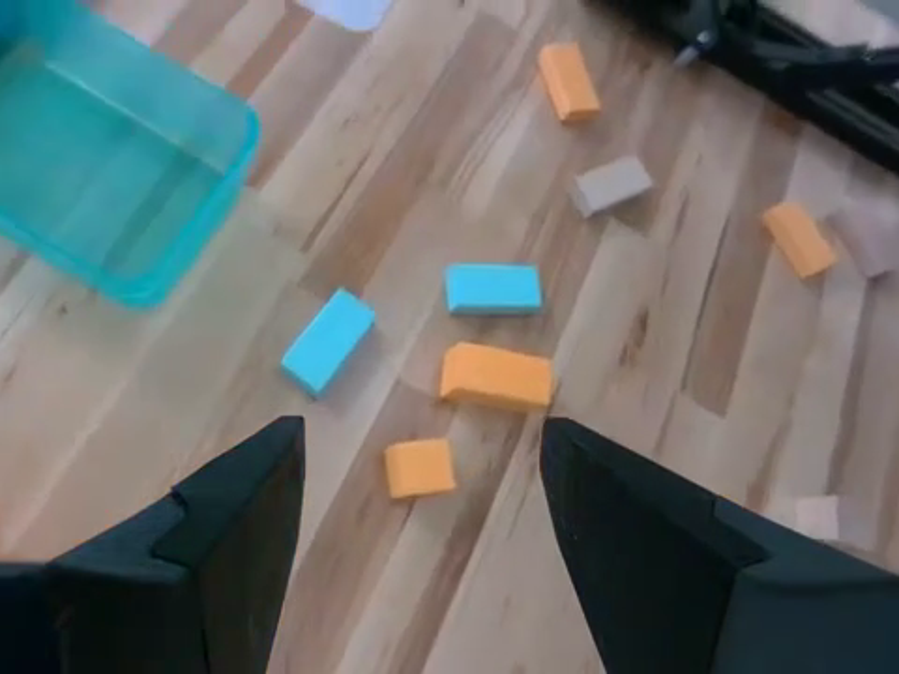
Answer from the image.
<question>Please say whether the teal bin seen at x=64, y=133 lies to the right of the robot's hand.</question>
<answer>No</answer>
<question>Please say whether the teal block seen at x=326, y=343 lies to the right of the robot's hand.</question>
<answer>No</answer>
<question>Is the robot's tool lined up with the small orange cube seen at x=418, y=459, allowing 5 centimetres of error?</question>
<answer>No</answer>
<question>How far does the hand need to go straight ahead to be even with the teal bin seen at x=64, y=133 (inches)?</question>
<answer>Approximately 11.7 inches</answer>
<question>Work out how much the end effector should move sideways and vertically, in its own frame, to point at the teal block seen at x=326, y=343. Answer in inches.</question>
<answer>1.6 inches to the left / 2.7 inches down</answer>
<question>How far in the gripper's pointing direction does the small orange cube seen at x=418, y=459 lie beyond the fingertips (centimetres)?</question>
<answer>Approximately 19.9 centimetres</answer>
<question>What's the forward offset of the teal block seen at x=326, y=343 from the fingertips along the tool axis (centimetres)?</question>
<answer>Approximately 24.2 centimetres</answer>
